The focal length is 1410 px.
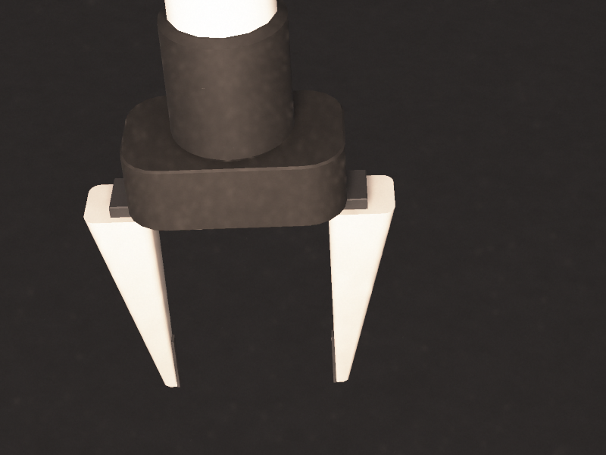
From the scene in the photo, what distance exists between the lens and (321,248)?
9.462 ft

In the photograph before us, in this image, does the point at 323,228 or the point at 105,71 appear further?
the point at 105,71

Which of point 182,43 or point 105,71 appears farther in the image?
point 105,71

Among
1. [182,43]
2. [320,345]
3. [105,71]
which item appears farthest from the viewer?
[105,71]

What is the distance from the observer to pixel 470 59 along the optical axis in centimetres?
374.0

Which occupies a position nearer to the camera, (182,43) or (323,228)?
(182,43)

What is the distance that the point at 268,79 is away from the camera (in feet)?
1.881

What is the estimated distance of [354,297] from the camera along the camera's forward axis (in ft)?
2.168

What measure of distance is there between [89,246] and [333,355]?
2251 mm

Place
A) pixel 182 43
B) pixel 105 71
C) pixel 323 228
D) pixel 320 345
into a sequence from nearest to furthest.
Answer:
pixel 182 43
pixel 320 345
pixel 323 228
pixel 105 71

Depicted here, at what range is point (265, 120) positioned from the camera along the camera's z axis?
1.915 ft

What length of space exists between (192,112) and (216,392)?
6.258 feet

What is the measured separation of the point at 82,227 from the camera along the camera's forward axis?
9.743 feet

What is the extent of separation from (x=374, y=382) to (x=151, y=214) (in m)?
1.901

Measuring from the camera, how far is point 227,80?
56.6 cm

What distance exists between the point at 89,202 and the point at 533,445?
5.855 feet

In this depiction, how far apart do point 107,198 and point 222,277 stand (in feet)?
7.060

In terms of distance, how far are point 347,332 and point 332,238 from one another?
0.063 metres

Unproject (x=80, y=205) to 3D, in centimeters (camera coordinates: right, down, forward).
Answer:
(-48.1, -4.8, 305.4)

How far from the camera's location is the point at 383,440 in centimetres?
233.5

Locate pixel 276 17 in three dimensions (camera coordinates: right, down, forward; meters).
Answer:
(-0.011, -0.085, 0.568)

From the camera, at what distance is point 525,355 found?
8.352 ft

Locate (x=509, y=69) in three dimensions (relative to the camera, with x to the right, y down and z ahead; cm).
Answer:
(53.8, -41.1, 368.0)
